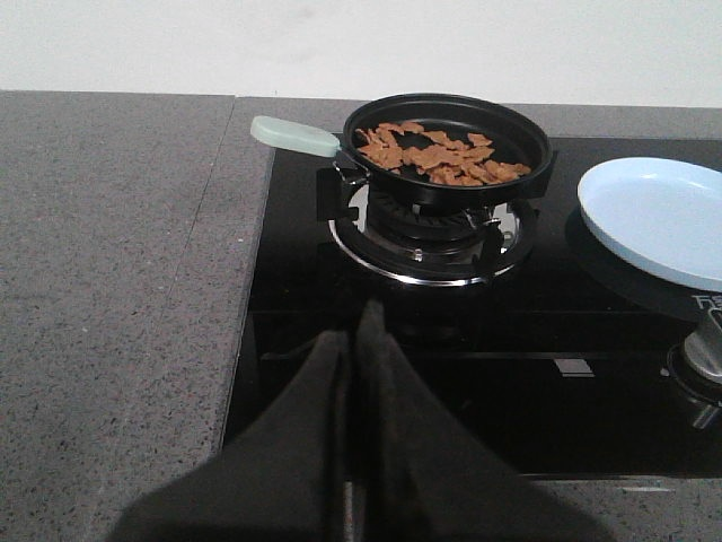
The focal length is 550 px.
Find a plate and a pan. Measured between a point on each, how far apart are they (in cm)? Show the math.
Plate: pixel (652, 209), depth ≈ 51.7 cm
Pan: pixel (520, 140), depth ≈ 47.4 cm
Difference in the image plane ≈ 14.5 cm
Depth difference = 51.7 − 47.4 = 4.3 cm
Total distance = √(difference in the image plane² + depth difference²) = √(14.5² + 4.3²) = 15.1 cm
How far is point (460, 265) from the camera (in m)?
0.435
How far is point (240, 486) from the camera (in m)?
0.061
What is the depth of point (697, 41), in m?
0.687
